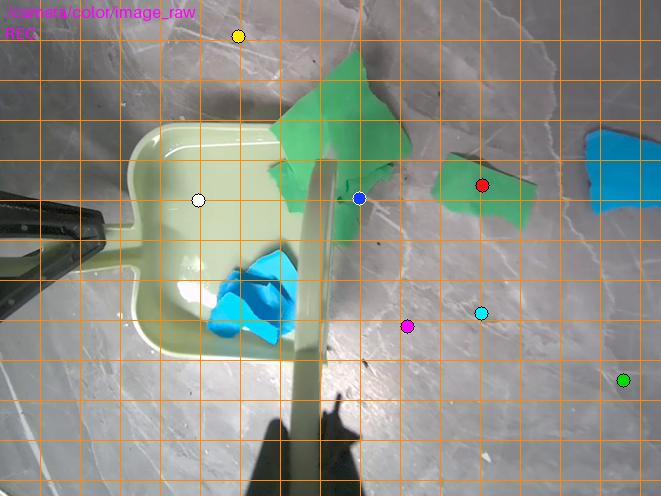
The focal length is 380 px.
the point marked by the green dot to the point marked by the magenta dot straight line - 11 cm
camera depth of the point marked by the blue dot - 21 cm
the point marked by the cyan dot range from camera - 22 cm
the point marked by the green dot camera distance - 22 cm
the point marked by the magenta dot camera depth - 22 cm
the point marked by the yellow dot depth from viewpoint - 20 cm
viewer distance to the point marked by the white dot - 22 cm
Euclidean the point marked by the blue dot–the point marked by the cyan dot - 9 cm
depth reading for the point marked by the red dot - 20 cm
